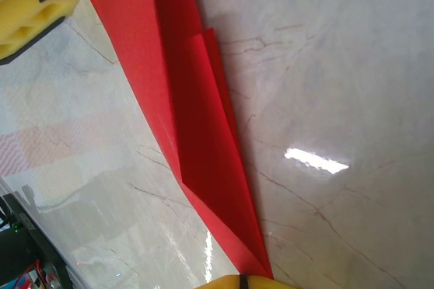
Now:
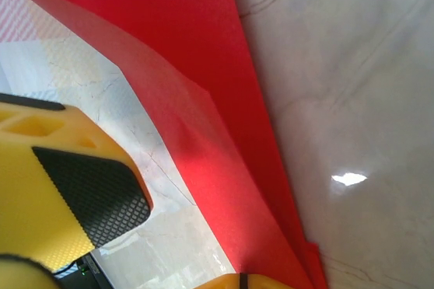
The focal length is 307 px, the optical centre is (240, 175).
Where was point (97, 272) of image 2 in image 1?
[32, 228]
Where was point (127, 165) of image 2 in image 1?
moved
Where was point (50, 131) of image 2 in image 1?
out of view
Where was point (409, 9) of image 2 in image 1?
out of view
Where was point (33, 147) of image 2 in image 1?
out of view
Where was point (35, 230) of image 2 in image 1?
out of view
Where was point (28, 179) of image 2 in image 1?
out of view
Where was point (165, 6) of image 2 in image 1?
out of view
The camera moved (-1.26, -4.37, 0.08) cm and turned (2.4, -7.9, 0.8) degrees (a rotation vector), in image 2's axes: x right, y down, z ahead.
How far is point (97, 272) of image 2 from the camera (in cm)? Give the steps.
Same point in image 1: (32, 228)
Lens distortion: small
Corrected for the turn = (32, 228) rotated by (-2.4, 7.9, -0.8) degrees = (88, 239)
Shift in y = 239 − 272 = -33 px
Pixels from centre = 239 − 175 = 64 px
Depth = (focal length × move down − pixels from centre × move ahead) ÷ shift = (307 × (-4.37) − 64 × 0.08) ÷ (-33) = (-1341.59 − 5.12) ÷ (-33) = -1346.71 ÷ (-33) = 40.8 cm
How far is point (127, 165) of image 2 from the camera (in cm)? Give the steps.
Same point in image 1: it moved, so can't triangulate
Depth ≈ 6.5 cm
